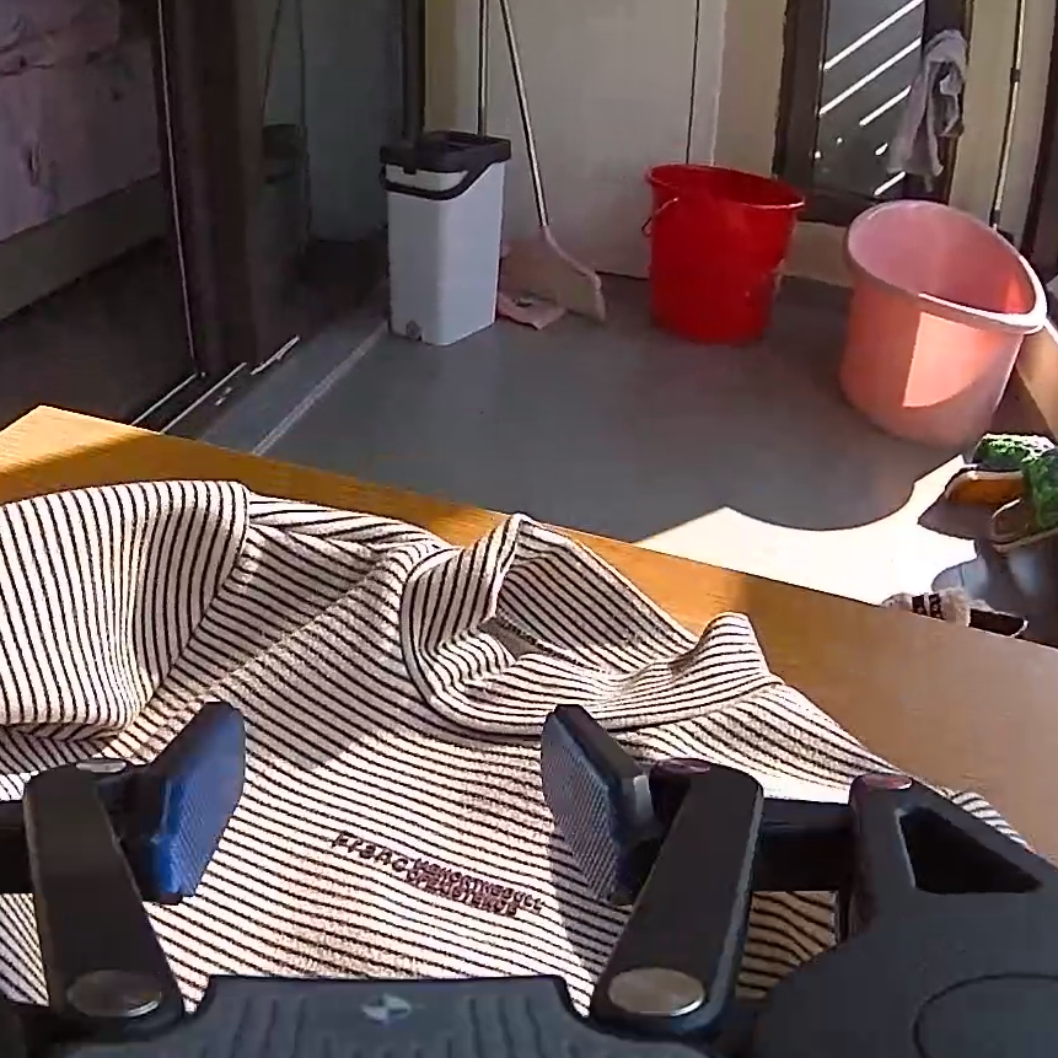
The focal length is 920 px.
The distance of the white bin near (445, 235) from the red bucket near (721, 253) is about 0.57 m.
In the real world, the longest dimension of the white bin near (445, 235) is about 0.44 m.
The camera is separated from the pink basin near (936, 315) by 1.36 m.
